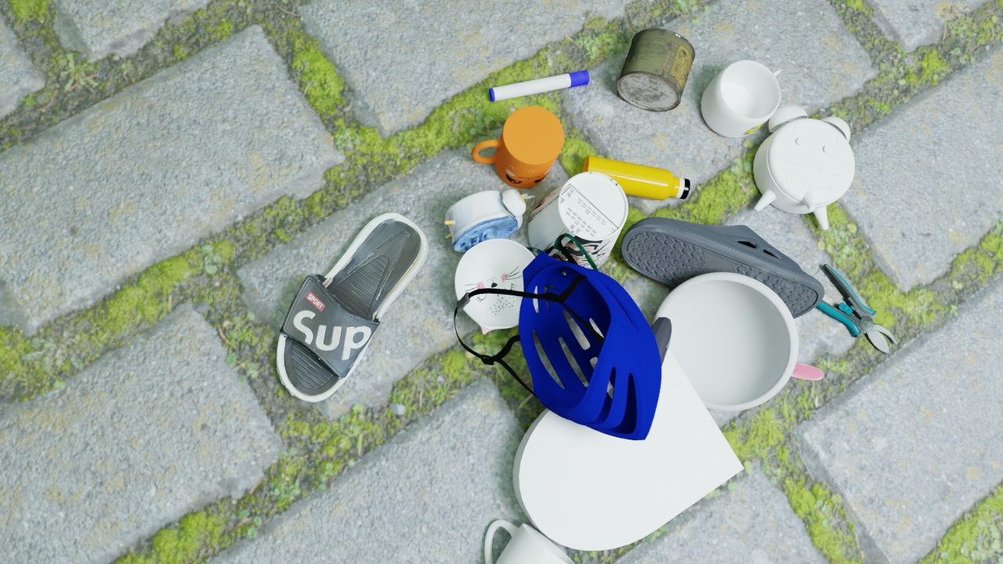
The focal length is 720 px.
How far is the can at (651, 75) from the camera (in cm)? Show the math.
Opposite edges: (668, 29), (642, 109)
Actual size parallel to the image plane ≈ 11.4 cm
Size in pixels = √((668 − 642)² + (109 − 29)²) = 84 px
Depth = focal length × actual size / size in pixels = 720 × 11.4 / 84 = 97.7 cm
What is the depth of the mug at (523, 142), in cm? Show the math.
Opposite edges: (551, 112), (502, 180)
Actual size parallel to the image plane ≈ 10.9 cm
Size in pixels = √((551 − 502)² + (180 − 112)²) = 84 px
Depth = focal length × actual size / size in pixels = 720 × 10.9 / 84 = 93.4 cm
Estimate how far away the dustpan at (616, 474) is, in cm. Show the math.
Opposite edges: (527, 516), (705, 405)
Actual size parallel to the image plane ≈ 26.3 cm
Size in pixels = √((705 − 527)² + (516 − 405)²) = 210 px
Depth = focal length × actual size / size in pixels = 720 × 26.3 / 210 = 90.2 cm
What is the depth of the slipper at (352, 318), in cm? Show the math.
Opposite edges: (403, 216), (288, 391)
Actual size parallel to the image plane ≈ 26.1 cm
Size in pixels = √((403 − 288)² + (391 − 216)²) = 209 px
Depth = focal length × actual size / size in pixels = 720 × 26.1 / 209 = 89.9 cm
